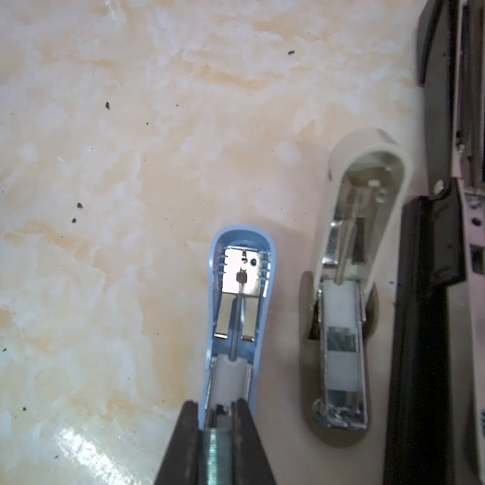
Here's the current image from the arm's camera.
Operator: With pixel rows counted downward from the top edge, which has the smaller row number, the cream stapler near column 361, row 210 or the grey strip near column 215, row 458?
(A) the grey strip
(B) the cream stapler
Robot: (B)
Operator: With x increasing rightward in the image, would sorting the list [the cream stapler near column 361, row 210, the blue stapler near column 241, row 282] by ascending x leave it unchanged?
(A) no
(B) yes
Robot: (A)
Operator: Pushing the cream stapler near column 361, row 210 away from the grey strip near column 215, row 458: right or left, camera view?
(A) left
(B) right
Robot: (B)
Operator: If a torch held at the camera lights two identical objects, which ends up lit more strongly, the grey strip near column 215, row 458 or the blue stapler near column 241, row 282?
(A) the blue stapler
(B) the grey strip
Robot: (B)
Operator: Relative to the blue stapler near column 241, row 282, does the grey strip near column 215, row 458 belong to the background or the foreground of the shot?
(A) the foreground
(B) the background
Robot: (A)
